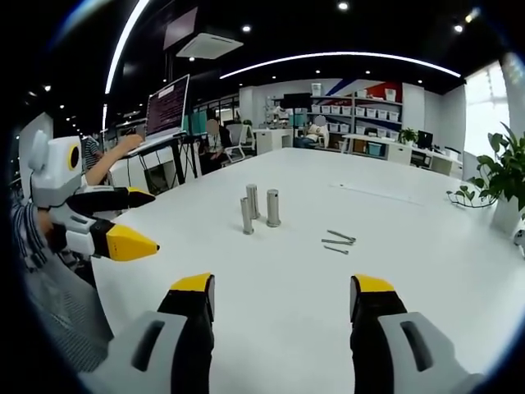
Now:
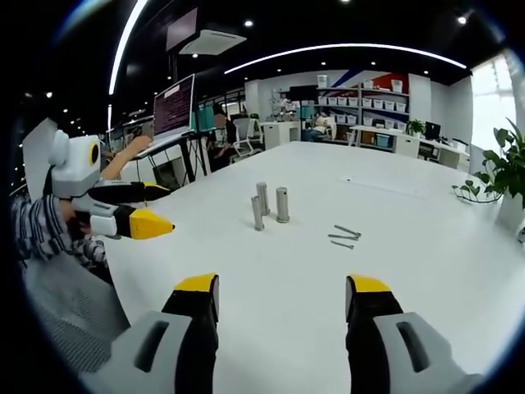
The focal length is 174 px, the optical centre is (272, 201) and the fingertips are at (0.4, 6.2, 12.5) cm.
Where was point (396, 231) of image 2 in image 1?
[392, 235]
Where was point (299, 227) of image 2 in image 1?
[291, 232]
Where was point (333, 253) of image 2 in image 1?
[328, 258]
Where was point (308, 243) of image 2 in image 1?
[300, 248]
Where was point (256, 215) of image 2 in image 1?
[245, 218]
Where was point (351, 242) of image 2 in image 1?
[346, 247]
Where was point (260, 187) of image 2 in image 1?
[250, 189]
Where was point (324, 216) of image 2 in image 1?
[317, 220]
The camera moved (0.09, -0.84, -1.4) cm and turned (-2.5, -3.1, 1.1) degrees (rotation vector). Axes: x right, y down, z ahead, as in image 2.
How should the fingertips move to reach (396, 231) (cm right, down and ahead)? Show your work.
In image 1: (392, 235)
Lens distortion: too large to triangulate
Depth by eye ≈ 26.4 cm
Right of the camera ≈ 23.2 cm
Down from the camera ≈ 5.8 cm
From the fingertips = (right, down, depth) − fingertips = (23.2, 5.8, 26.4) − (0.4, 6.2, 12.5) = (22.8, -0.4, 13.9) cm
Would closing now pinch that exact spot? no
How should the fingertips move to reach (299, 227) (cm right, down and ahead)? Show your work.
In image 1: (291, 232)
Lens distortion: small
Corrected for the turn = (291, 232) rotated by (2.5, 3.1, -1.1) degrees = (301, 224)
Disparity in y = 224 − 227 = -3 px, too small to triangulate
Depth by eye ≈ 31.0 cm
Right of the camera ≈ 4.8 cm
Down from the camera ≈ 4.8 cm
From the fingertips = (right, down, depth) − fingertips = (4.8, 4.8, 31.0) − (0.4, 6.2, 12.5) = (4.4, -1.4, 18.5) cm
Would closing now pinch that exact spot? no
